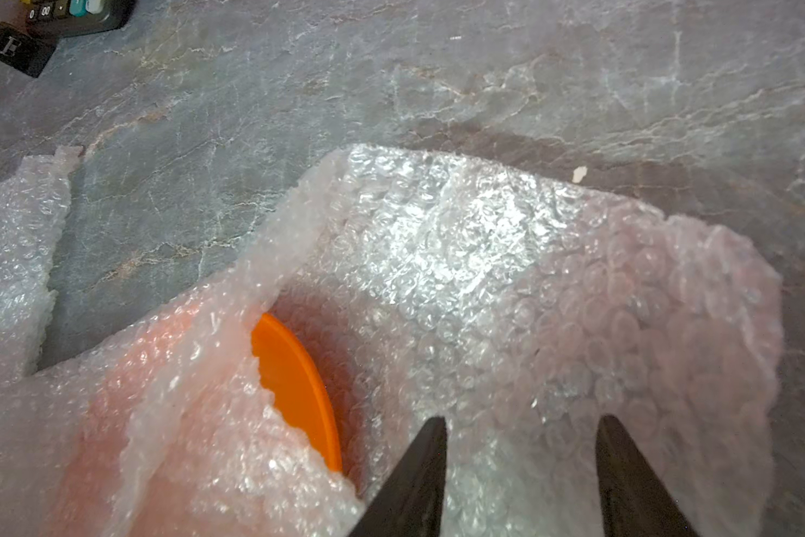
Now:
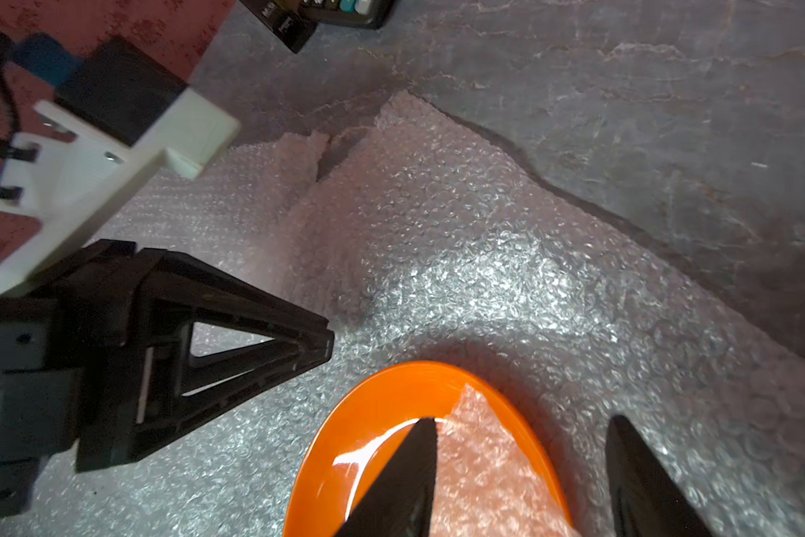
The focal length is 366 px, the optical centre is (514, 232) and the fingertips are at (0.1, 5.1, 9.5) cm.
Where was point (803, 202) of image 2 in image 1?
[489, 55]
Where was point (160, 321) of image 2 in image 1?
out of view
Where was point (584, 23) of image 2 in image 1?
out of view
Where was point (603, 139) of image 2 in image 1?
[338, 58]
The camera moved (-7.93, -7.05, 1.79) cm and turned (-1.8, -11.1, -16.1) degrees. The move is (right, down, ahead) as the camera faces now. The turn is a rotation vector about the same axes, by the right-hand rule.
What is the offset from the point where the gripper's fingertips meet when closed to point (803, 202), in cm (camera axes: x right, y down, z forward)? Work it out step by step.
Match in image 1: (489, 55)
Lens distortion: small
Corrected for the turn = (489, 55) rotated by (1.8, 11.1, 16.1) degrees = (613, 47)
Shift in x = 613 − 803 = -190 px
Pixels from centre = 613 − 514 = 99 px
Depth = (focal length × move right − pixels from centre × move ahead) / shift = (366 × (-7.93) − 99 × 1.79) / (-190) = (-2902.38 − 177.21) / (-190) = -3079.59 / (-190) = 16.2 cm
Right of the camera = (x − centre x) × depth / focal length = (803 − 514) × 16.2 / 366 = 12.8 cm
Down from the camera = (y − centre y) × depth / focal length = (202 − 232) × 16.2 / 366 = -1.3 cm
Offset = (right, down, depth) − fingertips = (12.8, -1.3, 16.2) − (0.1, 5.1, 9.5) = (12.7, -6.4, 6.7) cm
Is that point where the fingertips would close? no
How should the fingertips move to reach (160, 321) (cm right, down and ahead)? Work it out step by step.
Match in image 1: out of view, so can't triangulate
Depth by eye ≈ 14.1 cm
Right of the camera ≈ -13.7 cm
Down from the camera ≈ 3.2 cm
Offset = (right, down, depth) − fingertips = (-13.7, 3.2, 14.1) − (0.1, 5.1, 9.5) = (-13.8, -1.9, 4.6) cm
Is that point where the fingertips would close? no
